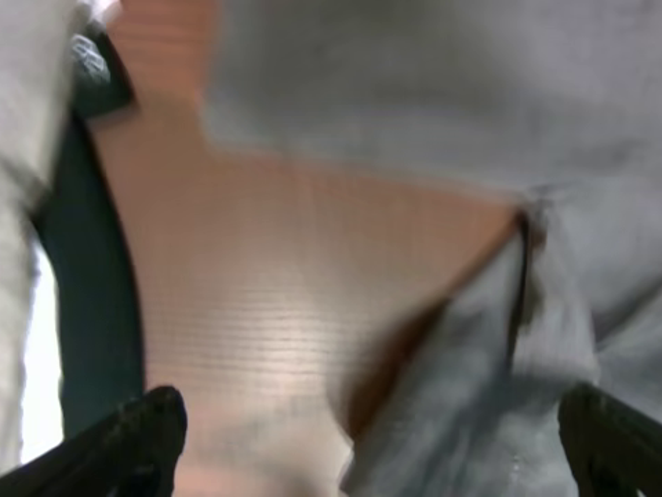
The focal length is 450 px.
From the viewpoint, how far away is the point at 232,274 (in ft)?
0.915

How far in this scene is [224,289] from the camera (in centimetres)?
28.0

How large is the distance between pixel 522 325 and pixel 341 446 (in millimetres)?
143

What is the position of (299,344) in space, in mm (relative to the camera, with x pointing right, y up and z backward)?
(-19, -60, -285)

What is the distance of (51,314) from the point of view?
0.893 feet

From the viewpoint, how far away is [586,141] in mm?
265

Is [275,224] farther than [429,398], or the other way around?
[275,224]

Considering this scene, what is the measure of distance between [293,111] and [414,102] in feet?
0.235

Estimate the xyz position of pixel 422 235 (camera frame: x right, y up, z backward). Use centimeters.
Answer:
(5.7, 0.8, -27.5)

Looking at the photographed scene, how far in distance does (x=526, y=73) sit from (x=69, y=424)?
13.72 inches

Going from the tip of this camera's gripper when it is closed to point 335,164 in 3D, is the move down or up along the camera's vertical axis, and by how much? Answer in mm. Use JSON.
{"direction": "up", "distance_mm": 84}

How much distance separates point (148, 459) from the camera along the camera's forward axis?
0.084m

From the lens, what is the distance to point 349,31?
257 mm

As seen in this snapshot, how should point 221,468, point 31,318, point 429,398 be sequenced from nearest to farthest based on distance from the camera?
point 429,398, point 31,318, point 221,468

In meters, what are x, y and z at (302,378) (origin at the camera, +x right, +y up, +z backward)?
(-0.017, -0.083, -0.289)

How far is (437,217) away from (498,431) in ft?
0.421

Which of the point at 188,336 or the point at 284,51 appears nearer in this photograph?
the point at 284,51

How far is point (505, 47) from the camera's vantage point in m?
0.257

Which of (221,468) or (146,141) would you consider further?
(221,468)

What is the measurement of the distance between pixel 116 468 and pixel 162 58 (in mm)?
241

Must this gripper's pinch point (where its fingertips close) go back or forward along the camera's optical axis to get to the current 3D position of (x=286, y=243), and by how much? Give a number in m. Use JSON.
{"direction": "forward", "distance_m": 0.181}

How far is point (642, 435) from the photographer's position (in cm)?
6.5

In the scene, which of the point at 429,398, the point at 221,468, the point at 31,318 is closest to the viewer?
the point at 429,398

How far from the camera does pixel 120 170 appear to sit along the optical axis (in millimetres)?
269

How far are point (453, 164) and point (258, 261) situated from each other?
0.433 feet

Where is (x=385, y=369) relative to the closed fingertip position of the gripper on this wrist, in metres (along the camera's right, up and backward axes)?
(0.027, -0.044, -0.193)

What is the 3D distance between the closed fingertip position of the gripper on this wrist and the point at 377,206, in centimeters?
18.8
